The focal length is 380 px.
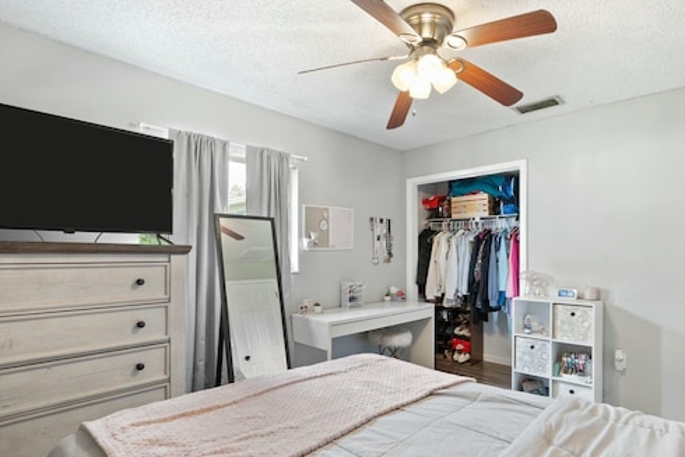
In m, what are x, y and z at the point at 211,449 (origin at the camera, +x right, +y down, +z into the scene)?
(-0.38, 0.65, 1.14)

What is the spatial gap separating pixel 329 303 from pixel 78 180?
2.13 m

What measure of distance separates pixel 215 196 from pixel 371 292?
1861 millimetres

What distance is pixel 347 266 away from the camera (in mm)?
3745

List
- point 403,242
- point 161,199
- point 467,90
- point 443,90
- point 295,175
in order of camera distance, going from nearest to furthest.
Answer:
point 443,90 → point 161,199 → point 467,90 → point 295,175 → point 403,242

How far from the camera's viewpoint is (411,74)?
1831mm

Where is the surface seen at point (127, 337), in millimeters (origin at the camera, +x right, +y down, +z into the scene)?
(-1050, 546, 1998)

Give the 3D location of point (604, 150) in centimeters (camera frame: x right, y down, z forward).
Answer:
(208, -62, 288)

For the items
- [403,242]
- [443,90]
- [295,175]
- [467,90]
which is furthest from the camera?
[403,242]

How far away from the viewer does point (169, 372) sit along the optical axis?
2.12 metres

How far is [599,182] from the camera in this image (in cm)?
290

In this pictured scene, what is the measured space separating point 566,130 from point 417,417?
2812 millimetres

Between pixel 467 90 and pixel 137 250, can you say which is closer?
pixel 137 250

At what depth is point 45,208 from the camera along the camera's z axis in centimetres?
197

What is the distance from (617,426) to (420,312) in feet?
8.36

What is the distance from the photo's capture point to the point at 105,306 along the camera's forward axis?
194cm

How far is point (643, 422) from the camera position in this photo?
3.78ft

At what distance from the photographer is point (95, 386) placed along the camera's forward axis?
1.89m

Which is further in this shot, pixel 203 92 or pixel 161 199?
pixel 203 92

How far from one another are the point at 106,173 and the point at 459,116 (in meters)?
2.55

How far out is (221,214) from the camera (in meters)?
2.83

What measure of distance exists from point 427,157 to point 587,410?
10.6ft

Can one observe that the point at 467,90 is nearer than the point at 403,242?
Yes
